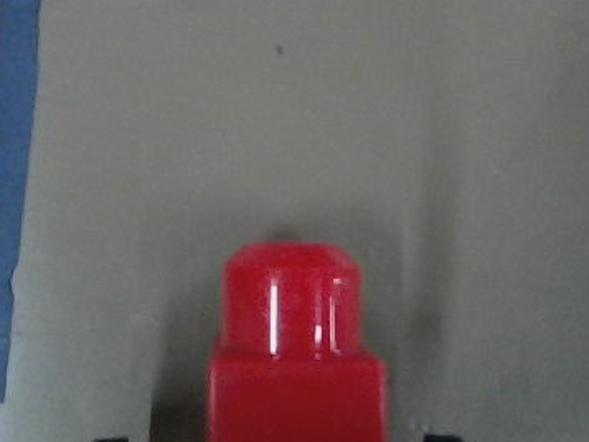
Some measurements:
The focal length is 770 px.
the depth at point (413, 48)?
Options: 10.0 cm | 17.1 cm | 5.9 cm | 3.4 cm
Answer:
17.1 cm
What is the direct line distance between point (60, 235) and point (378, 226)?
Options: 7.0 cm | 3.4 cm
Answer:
7.0 cm
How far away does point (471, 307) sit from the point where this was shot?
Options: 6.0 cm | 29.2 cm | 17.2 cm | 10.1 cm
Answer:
17.2 cm
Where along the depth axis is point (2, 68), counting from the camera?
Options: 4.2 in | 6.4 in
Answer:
6.4 in
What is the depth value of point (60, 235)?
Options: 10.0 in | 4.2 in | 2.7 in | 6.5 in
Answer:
6.5 in
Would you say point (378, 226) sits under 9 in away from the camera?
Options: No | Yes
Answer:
Yes
